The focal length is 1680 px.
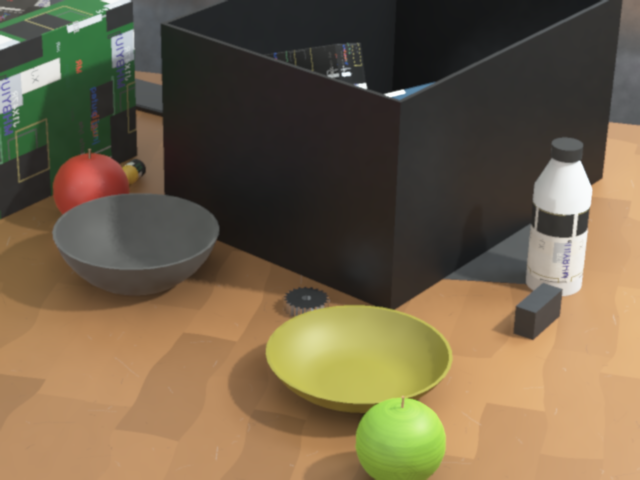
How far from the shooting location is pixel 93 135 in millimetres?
1848

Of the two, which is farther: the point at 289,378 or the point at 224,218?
the point at 224,218

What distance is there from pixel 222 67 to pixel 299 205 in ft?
0.509

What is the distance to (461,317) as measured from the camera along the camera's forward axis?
1.613m

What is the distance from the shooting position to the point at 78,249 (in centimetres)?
167.1

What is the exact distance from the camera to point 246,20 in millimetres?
1779

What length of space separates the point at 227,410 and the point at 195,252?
0.258 metres

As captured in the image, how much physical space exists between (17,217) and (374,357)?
46.1cm

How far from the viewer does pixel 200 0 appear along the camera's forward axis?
7.639 feet

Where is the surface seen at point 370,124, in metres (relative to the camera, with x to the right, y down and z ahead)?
(0.047, -0.107, 1.548)

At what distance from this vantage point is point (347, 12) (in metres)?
1.919

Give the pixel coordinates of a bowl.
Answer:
[136,241]

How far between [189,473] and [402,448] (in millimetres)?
182

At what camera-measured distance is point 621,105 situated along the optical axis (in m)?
2.263

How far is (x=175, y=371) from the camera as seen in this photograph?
151.5 centimetres

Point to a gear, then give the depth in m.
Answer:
(304, 301), 1.609 m

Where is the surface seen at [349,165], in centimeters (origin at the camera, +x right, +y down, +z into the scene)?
(2.8, -7.0, 158.3)

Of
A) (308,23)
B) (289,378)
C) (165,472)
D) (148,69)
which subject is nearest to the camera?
(165,472)

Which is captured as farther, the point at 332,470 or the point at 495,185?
the point at 495,185
